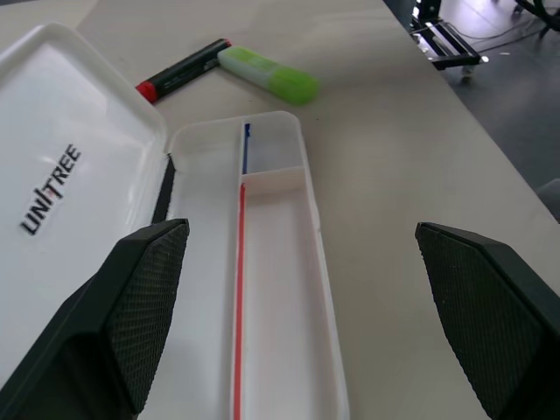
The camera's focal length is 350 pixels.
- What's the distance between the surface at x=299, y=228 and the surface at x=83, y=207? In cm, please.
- The distance is about 10.2cm.
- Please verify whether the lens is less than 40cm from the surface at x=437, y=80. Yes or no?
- yes
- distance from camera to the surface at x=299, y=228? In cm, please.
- I'd estimate 17.9cm.
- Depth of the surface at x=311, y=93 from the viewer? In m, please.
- Somewhere near 0.262m.
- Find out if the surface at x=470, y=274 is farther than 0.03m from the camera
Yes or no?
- yes
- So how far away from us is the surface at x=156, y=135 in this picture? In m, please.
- 0.229m from the camera.
